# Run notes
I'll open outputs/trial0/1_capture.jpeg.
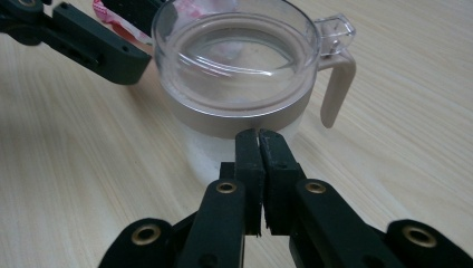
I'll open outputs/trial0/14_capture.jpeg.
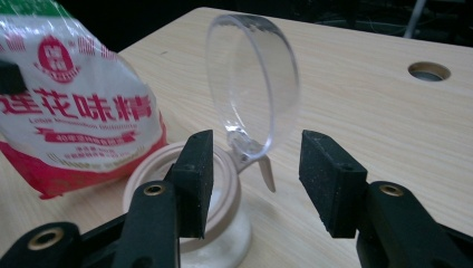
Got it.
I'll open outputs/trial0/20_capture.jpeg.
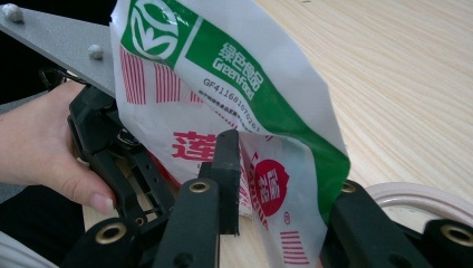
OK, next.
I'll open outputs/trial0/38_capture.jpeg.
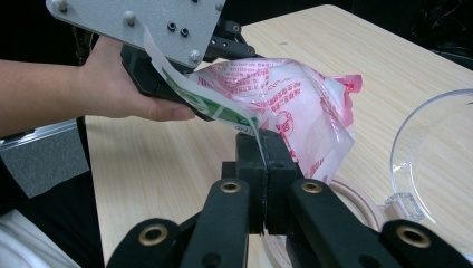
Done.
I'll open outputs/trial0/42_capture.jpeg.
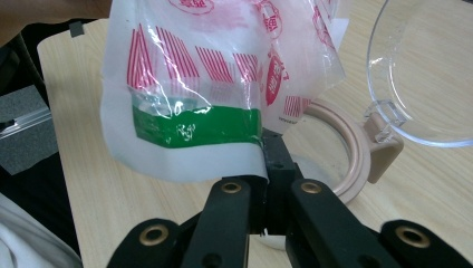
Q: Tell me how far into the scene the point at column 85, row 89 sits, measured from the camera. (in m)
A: 0.320 m
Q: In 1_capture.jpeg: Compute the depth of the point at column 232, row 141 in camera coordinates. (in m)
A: 0.116 m
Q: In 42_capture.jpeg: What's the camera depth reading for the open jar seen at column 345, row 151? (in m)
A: 0.144 m
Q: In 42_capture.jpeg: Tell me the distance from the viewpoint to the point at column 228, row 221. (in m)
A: 0.059 m
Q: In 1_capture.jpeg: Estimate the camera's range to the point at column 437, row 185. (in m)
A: 0.179 m
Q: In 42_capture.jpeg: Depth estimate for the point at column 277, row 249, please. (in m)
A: 0.190 m
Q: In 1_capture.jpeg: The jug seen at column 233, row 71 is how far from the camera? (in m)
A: 0.097 m
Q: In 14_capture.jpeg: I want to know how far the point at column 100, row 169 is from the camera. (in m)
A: 0.222 m
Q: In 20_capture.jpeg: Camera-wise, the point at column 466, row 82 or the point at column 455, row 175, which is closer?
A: the point at column 455, row 175
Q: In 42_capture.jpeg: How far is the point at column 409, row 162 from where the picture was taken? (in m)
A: 0.224 m
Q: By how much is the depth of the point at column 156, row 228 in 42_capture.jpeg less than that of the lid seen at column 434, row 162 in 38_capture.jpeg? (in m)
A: 0.229 m
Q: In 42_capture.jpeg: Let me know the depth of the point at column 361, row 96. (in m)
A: 0.276 m
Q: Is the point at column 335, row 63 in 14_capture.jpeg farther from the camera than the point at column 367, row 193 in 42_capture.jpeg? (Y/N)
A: Y
